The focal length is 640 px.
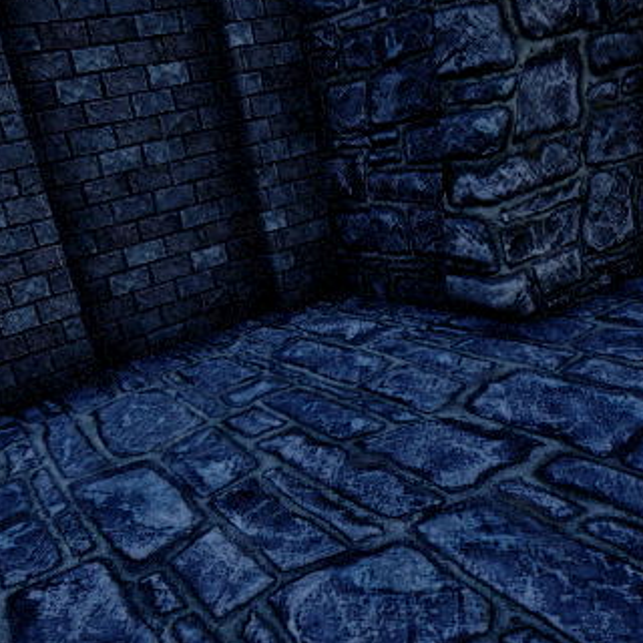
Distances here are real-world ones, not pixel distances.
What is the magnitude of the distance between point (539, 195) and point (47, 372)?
3.69 meters

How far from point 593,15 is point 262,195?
264 centimetres

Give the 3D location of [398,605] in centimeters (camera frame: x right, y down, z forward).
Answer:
(25, 97, 219)

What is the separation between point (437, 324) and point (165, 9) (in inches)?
127

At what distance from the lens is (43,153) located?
465 centimetres

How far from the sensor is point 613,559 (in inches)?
90.0

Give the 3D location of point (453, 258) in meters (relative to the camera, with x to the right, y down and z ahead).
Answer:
(0.88, -0.42, 4.62)

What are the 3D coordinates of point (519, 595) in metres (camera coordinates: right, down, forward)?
(0.64, 0.91, 2.17)

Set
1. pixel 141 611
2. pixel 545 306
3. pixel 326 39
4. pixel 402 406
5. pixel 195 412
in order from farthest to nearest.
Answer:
1. pixel 326 39
2. pixel 545 306
3. pixel 195 412
4. pixel 402 406
5. pixel 141 611

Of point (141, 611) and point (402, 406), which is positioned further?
point (402, 406)

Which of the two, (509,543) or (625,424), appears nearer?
(509,543)

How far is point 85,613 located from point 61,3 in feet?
13.9

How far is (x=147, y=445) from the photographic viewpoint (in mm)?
3676

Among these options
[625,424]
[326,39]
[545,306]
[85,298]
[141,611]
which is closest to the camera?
[141,611]

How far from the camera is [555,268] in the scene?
4.62 meters

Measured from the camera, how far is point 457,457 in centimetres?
307

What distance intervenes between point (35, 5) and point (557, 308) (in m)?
4.27

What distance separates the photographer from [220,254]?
5.63 meters

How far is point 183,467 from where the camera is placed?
3.35 metres

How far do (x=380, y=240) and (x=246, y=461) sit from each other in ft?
9.11

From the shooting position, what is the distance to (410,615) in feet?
7.00

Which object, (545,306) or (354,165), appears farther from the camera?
(354,165)

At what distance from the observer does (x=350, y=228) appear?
5827 millimetres
